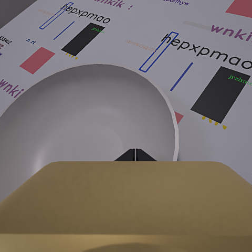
| the bowl at (74, 126) depth value | 247 mm. |
| nearer item, point (5, 90) vs point (159, 114) | Point (159, 114). |
| more distant: point (95, 103) or point (122, 42) | Point (122, 42). |
